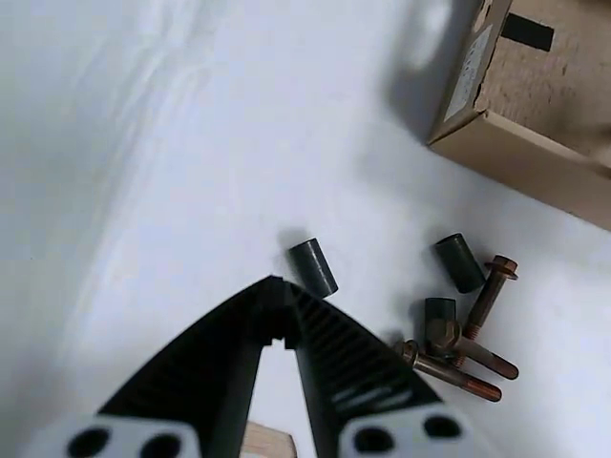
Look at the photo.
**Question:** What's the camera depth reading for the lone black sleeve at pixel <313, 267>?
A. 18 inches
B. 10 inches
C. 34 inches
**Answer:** B.

